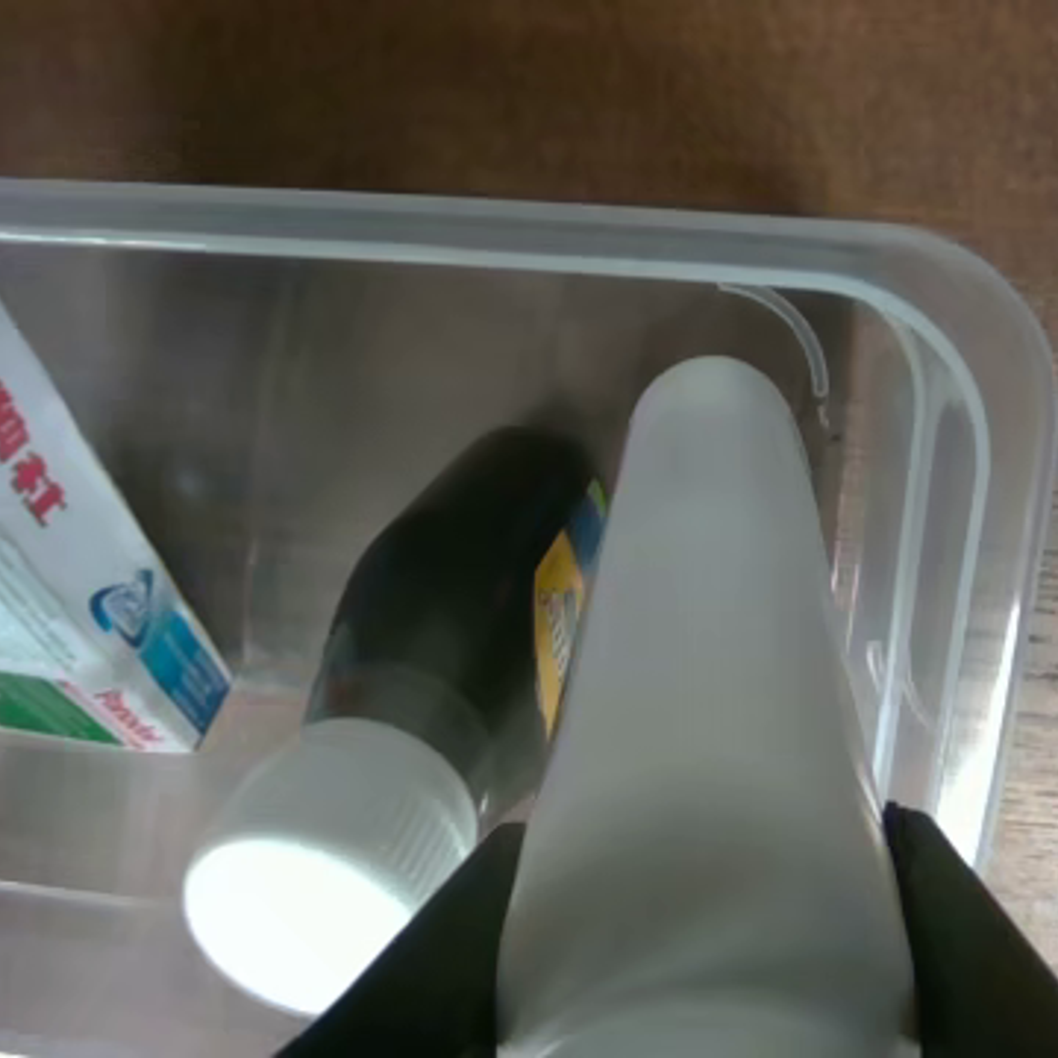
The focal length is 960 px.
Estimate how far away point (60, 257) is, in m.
0.204
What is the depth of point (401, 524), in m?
0.156
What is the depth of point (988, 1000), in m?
0.061
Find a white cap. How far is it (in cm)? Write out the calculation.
Position in the image: (345, 827)
Edge pixels: (220, 970), (421, 744)
Apparent span = √((421 − 220)² + (970 − 744)²) = 302 px
Real span ≈ 3.4 cm
Depth = focal length × real span / apparent span = 960 × 3.4 / 302 = 10.8 cm
